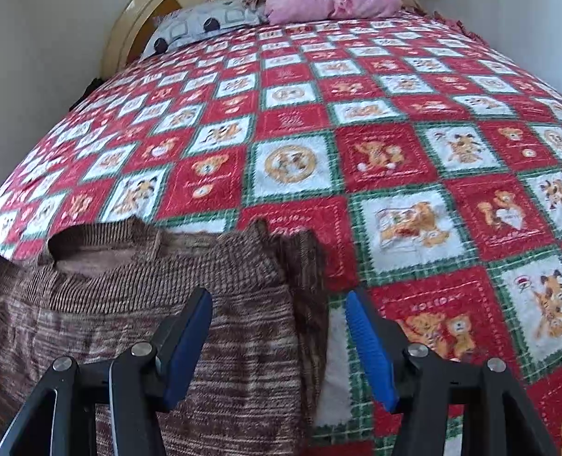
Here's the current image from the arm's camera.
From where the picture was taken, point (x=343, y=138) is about 11.6 inches away.
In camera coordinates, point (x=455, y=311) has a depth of 5.9 inches.
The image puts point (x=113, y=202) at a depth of 11.9 inches.
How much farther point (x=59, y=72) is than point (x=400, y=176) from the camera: 41.6 inches.
